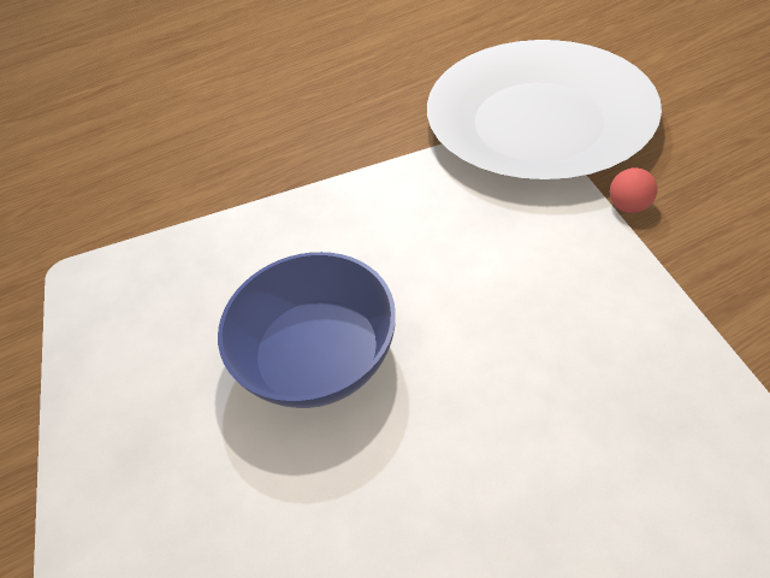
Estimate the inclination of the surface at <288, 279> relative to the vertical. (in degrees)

about 21 degrees

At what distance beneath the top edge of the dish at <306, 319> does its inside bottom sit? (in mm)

about 34 millimetres

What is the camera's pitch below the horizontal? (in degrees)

about 52 degrees

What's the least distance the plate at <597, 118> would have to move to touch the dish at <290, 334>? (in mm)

about 141 millimetres

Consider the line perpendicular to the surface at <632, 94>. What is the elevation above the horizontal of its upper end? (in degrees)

about 63 degrees

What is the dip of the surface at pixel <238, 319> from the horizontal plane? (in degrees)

about 72 degrees

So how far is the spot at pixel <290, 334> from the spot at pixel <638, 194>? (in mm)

about 272 millimetres

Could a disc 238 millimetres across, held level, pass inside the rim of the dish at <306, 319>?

nope

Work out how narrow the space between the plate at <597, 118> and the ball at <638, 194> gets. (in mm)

about 9 millimetres

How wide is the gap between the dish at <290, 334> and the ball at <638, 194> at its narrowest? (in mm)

about 193 millimetres

